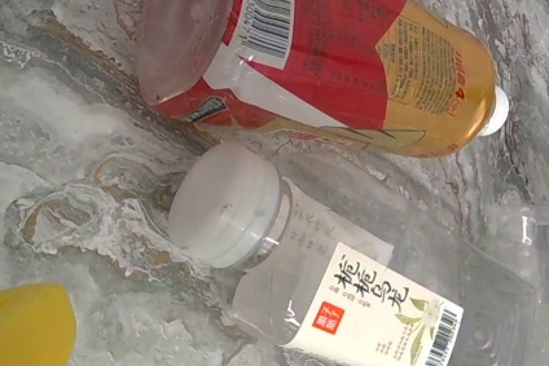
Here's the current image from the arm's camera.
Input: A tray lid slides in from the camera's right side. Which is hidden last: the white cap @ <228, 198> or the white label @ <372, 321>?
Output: the white cap
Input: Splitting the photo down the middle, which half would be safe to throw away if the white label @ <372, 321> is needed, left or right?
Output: left
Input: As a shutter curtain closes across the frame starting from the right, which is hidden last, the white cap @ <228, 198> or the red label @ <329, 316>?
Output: the white cap
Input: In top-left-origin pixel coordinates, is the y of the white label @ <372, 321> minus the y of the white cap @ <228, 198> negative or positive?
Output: positive
